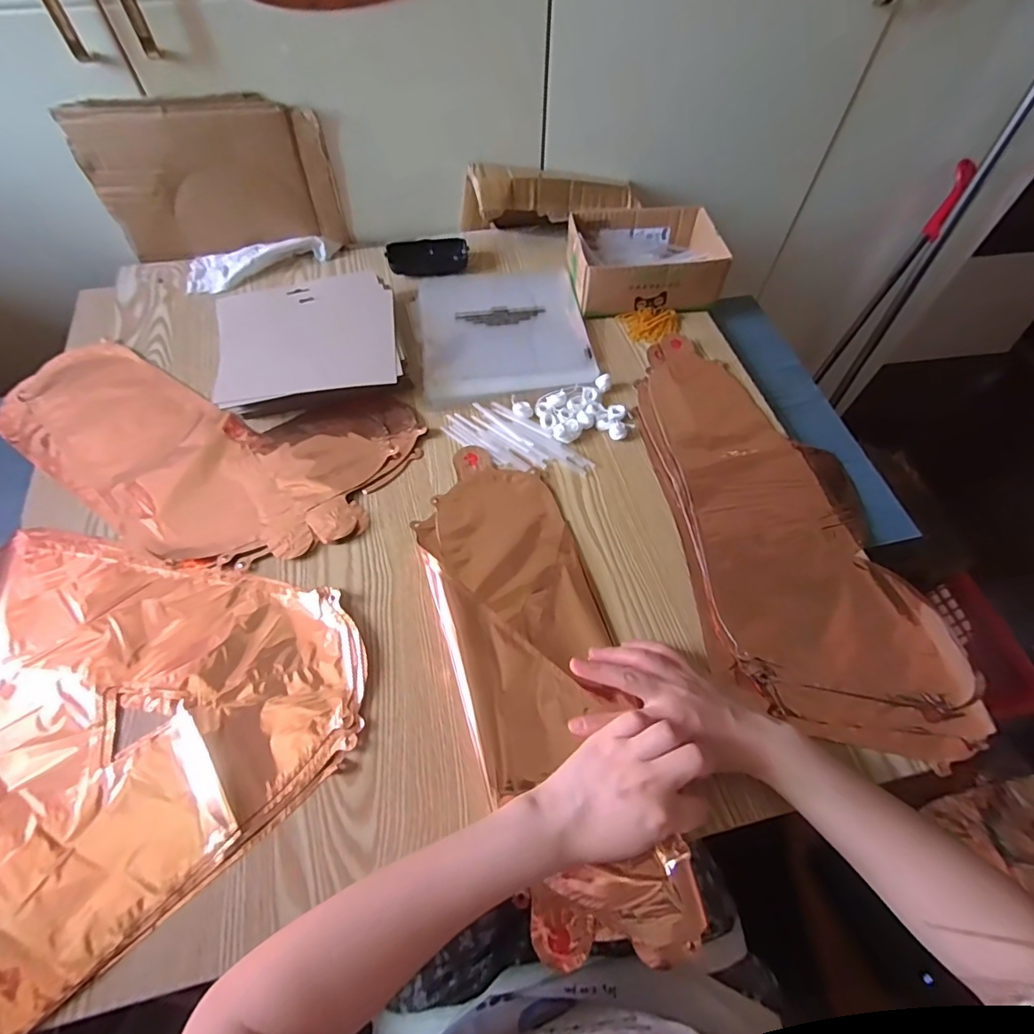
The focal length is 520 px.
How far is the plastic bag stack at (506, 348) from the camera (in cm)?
65.0
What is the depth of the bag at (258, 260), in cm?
69.0
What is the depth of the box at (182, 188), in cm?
63.7
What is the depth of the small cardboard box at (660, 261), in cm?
67.3
